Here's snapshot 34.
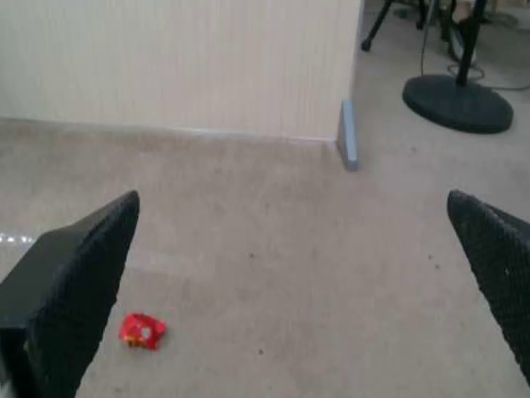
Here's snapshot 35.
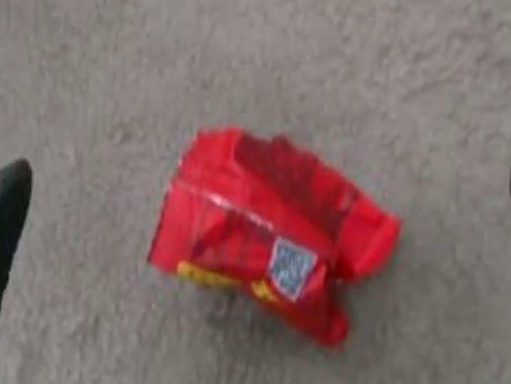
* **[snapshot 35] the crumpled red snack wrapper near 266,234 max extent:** 71 millimeters.
